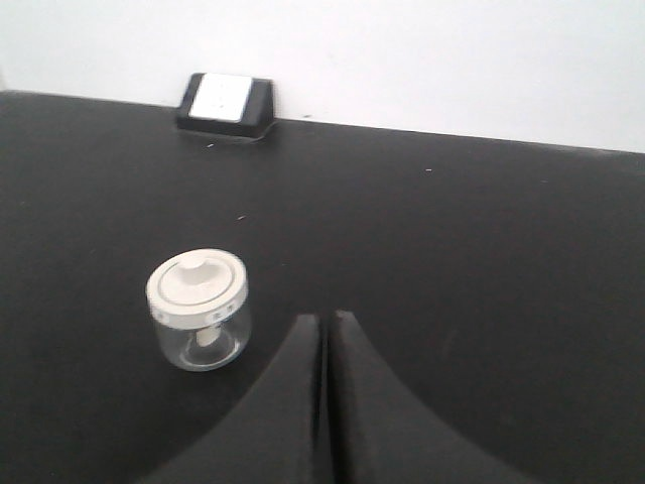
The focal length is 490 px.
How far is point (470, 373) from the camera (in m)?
0.431
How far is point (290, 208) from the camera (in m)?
0.644
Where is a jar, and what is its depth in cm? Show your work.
Position in the image: (198, 323)
Edges: (191, 251), (211, 371)
Size in pixels = √((211 - 191)² + (371 - 251)²) = 122 px
Physical size ≈ 10.4 cm
Distance = focal length · physical size / size in pixels = 490 · 10.4 / 122 = 41.8 cm
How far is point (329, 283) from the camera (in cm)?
52.6
